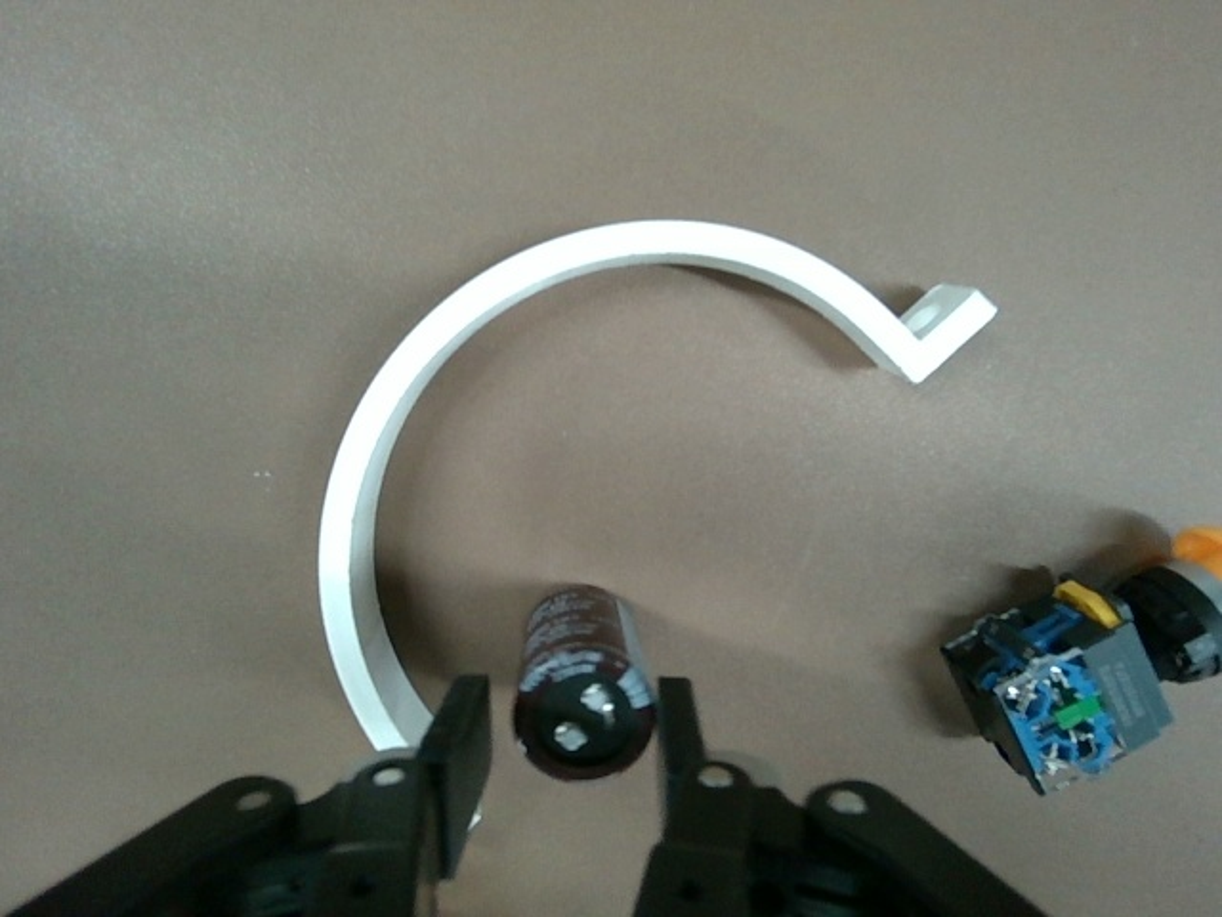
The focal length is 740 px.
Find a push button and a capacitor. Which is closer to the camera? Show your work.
Push button: at (1079, 698), depth ≈ 17.5 cm
Capacitor: at (573, 660), depth ≈ 14.6 cm
Compare the depths: 14.6 < 17.5
Closer to the camera: capacitor
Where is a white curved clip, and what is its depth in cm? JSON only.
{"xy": [348, 497], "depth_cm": 16.2}
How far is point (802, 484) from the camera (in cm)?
19.4
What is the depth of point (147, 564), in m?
0.184
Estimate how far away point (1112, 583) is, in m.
0.202
